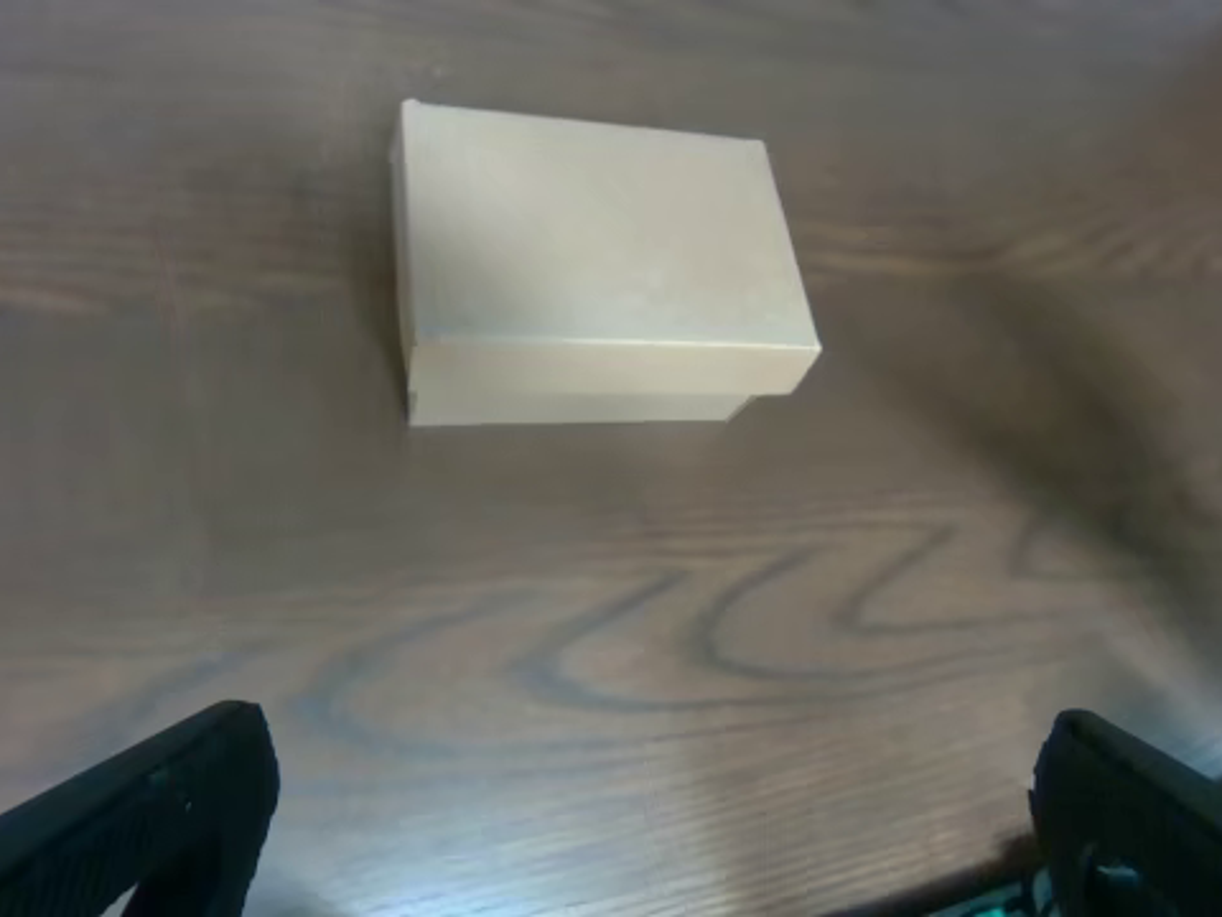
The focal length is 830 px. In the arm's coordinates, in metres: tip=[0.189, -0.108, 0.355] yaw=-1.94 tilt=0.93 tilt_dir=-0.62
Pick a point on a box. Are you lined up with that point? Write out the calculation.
Box: at (594, 263)
Where the gripper would land if lowered vertically: (413, 815)
Error right in the picture ≈ 0.051 m
Error up in the picture ≈ 0.260 m
Picture right, in the arm's axes = (cos(yaw), sin(yaw)) = (cos(-1.94), sin(-1.94)) = (-0.361, -0.933)
Picture up, in the arm's axes = (-sin(yaw), cos(yaw)) = (0.933, -0.361)
Move = error right × picture right + error up × picture up = 0.051 × (-0.361, -0.933) + 0.260 × (0.933, -0.361) = (0.224, -0.141) m
Goal = tip + move = (0.189, -0.108) + (0.224, -0.141) = (0.413, -0.249) m
Length of the move = √(0.224² + (-0.141)²) = 0.265 m
Lined up (within 0.02 m)? 0.265 ≥ 0.02, so no
